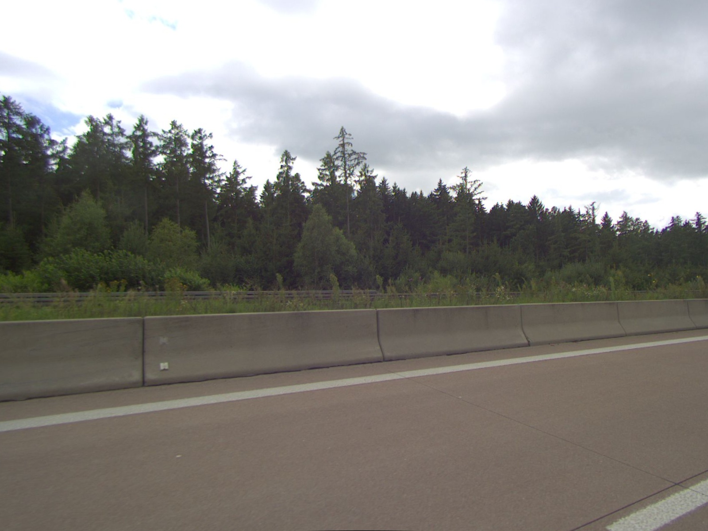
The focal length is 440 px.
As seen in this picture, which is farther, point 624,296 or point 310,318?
point 624,296

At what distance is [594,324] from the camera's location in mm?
10153

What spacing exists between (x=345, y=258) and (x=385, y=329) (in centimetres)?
3703

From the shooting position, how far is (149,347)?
563 cm

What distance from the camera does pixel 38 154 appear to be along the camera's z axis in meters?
73.8

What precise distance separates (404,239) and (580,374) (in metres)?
48.6

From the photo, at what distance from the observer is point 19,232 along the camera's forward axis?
49474 millimetres

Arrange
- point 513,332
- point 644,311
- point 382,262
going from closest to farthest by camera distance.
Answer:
point 513,332, point 644,311, point 382,262

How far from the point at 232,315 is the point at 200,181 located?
73.1 meters

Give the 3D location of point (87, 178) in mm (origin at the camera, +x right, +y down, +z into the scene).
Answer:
(-41364, -12883, 68859)

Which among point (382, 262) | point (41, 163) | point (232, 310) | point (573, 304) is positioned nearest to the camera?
point (232, 310)

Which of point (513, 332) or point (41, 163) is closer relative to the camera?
point (513, 332)

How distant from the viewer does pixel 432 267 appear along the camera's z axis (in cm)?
6015

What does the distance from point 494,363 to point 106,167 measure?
74.6 m

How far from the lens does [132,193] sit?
7495 centimetres

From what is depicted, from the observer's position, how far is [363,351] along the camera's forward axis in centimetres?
695

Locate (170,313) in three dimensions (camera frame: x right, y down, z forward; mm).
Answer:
(-2502, 636, 5999)

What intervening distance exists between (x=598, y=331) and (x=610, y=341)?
0.96m

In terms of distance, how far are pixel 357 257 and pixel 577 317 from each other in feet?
121

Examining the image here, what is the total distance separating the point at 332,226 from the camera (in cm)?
4550

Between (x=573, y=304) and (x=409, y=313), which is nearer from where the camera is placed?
(x=409, y=313)

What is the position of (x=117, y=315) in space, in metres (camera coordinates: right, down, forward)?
(-3.16, 0.64, 5.89)

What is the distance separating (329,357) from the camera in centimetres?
666
